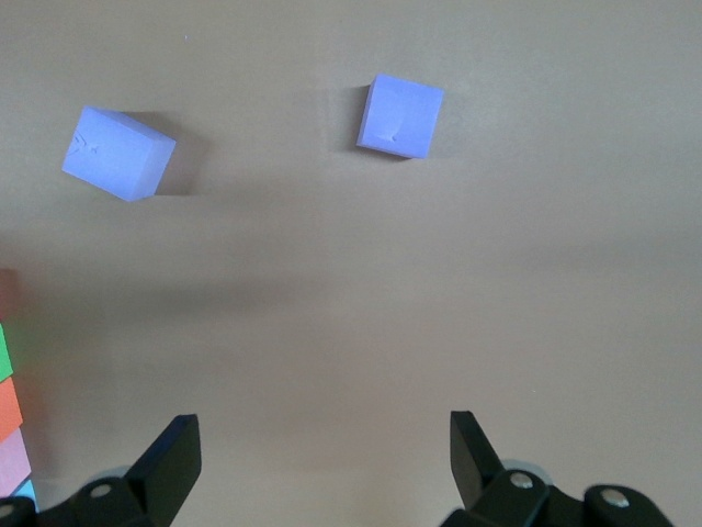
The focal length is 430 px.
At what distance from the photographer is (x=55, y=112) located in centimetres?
40.1

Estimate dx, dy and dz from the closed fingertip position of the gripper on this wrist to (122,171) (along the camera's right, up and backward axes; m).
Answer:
(-0.188, 0.140, -0.199)

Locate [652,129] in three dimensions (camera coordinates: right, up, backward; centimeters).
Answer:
(31.3, 14.3, -44.0)

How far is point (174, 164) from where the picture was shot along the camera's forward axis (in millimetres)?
420

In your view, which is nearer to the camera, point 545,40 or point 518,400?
point 545,40

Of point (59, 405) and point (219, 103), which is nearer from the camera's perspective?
point (219, 103)

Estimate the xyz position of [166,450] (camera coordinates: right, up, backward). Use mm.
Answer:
(-54, -54, -122)

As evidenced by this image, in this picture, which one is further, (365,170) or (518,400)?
(518,400)

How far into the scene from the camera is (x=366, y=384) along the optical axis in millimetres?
496

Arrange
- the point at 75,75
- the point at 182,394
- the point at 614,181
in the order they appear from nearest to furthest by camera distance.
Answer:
1. the point at 75,75
2. the point at 614,181
3. the point at 182,394

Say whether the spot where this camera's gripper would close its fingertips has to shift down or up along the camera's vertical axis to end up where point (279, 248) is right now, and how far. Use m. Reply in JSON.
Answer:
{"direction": "up", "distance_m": 0.077}

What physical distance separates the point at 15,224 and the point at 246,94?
0.269 m

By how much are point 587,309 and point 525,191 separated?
0.161 m

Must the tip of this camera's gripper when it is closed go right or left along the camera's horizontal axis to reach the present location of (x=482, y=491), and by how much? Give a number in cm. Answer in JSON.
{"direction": "right", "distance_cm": 4.5}

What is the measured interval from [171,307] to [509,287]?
1.223ft

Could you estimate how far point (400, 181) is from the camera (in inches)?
17.25

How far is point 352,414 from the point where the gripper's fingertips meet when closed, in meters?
0.361

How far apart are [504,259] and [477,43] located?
0.727ft

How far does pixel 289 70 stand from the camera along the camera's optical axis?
40.4cm

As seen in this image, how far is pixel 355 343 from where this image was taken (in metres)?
0.481

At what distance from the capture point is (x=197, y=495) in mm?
521

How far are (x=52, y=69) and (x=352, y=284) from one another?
1.160 feet

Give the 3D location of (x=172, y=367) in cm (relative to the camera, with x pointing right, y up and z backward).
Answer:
(-20.3, -11.5, -47.5)

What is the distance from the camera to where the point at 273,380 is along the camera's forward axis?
487 mm

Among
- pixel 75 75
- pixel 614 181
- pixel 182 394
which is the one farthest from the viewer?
pixel 182 394

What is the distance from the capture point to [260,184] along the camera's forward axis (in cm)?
43.0

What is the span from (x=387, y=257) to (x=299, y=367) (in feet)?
0.528
